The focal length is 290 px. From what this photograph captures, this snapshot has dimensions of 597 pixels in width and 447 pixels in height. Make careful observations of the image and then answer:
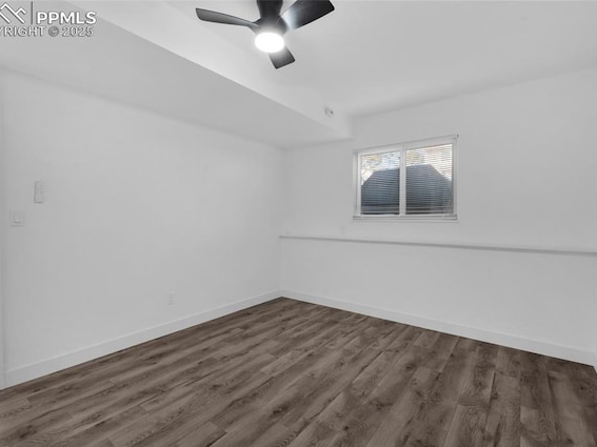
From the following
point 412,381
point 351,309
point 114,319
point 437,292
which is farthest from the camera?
point 351,309

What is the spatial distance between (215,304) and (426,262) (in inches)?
107

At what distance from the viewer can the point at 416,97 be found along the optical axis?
11.1ft

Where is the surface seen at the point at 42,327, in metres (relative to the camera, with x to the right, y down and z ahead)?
(-2.10, 0.85, 2.40)

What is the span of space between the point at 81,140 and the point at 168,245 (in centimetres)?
129

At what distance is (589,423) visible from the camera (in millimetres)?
1842

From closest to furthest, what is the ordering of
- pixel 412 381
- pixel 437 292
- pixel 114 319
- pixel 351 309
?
pixel 412 381, pixel 114 319, pixel 437 292, pixel 351 309

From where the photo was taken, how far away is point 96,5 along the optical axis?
1632 millimetres

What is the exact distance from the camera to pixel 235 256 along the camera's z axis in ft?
13.4

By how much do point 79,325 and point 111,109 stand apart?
201 cm

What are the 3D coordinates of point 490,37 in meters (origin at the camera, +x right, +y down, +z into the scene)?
(1.49, -1.45, 2.24)

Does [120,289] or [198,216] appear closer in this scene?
[120,289]

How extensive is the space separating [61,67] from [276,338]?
3.03 m

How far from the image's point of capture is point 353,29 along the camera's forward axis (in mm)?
2223

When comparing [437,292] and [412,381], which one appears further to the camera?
[437,292]

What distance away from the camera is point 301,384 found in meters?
2.28

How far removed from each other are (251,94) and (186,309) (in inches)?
99.5

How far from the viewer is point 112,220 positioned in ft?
9.30

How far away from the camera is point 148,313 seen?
10.2ft

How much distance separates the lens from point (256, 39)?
1984 mm

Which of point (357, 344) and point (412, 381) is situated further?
point (357, 344)

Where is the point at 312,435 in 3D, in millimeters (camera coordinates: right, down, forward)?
(82, 1269, 1733)

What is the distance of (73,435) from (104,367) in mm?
862
